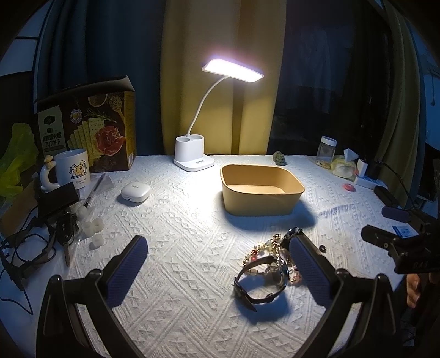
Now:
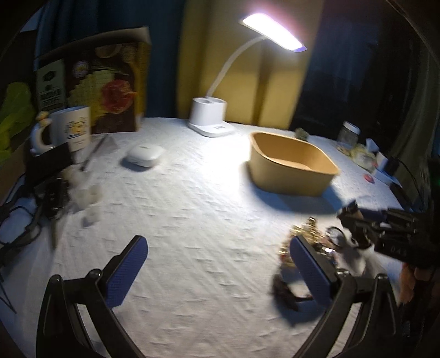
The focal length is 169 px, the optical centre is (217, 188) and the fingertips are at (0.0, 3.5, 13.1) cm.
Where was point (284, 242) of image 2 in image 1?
[247, 257]
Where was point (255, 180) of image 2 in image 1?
[226, 207]
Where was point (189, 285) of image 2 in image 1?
[168, 289]
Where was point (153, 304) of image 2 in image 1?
[141, 302]
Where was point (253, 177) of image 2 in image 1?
[224, 205]
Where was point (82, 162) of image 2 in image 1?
[85, 199]
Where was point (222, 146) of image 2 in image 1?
[201, 178]
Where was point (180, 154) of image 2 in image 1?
[164, 190]
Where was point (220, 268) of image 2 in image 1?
[192, 277]
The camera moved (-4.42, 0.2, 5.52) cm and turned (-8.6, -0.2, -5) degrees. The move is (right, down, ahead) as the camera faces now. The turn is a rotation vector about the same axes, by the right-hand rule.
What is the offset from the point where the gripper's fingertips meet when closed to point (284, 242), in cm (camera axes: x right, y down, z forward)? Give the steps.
Match in image 1: (247, 257)
Lens distortion: too large to triangulate
Depth by eye ≈ 18.8 cm
Right of the camera ≈ 8.2 cm
Down from the camera ≈ 6.7 cm
Offset = (right, down, depth) − fingertips = (8.2, 6.7, 18.8) − (0.0, 3.5, 13.1) = (8.2, 3.2, 5.7) cm
Would closing now pinch that exact spot? no
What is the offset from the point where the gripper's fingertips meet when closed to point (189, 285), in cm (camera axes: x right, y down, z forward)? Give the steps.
Match in image 1: (168, 289)
Lens distortion: too large to triangulate
Depth by eye ≈ 13.5 cm
Right of the camera ≈ -2.6 cm
Down from the camera ≈ 8.9 cm
Offset = (right, down, depth) − fingertips = (-2.6, 8.9, 13.5) − (0.0, 3.5, 13.1) = (-2.6, 5.4, 0.4) cm
Would closing now pinch that exact spot? no
